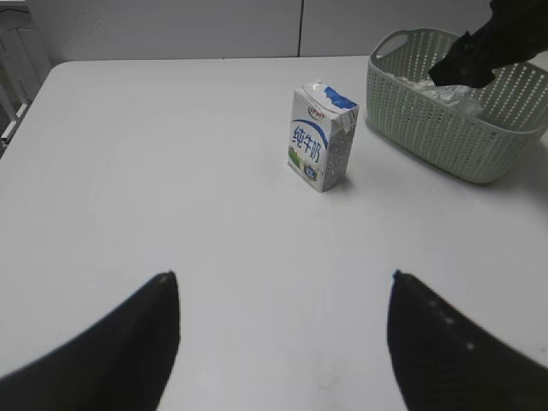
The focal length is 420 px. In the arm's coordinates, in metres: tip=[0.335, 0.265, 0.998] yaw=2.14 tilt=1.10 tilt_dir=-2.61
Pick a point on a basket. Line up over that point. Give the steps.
Basket: pixel (476, 149)
Where the gripper would land: below the picture
Gap right in the picture ≈ 0.227 m
Gap up in the picture ≈ 0.288 m
Picture right, in the arm's axes = (cos(yaw), sin(yaw)) = (cos(2.14), sin(2.14)) = (-0.539, 0.842)
Picture up, in the arm's axes = (-sin(yaw), cos(yaw)) = (-0.842, -0.539)
Move = gap right × picture right + gap up × picture up = 0.227 × (-0.539, 0.842) + 0.288 × (-0.842, -0.539) = (-0.365, 0.036) m
Goal = tip + move = (0.335, 0.265) + (-0.365, 0.036) = (-0.030, 0.301) m
Distance to move = √((-0.365)² + 0.036²) = 0.367 m
Lined up to begin with (within 0.02 m)? 0.367 ≥ 0.02, so no
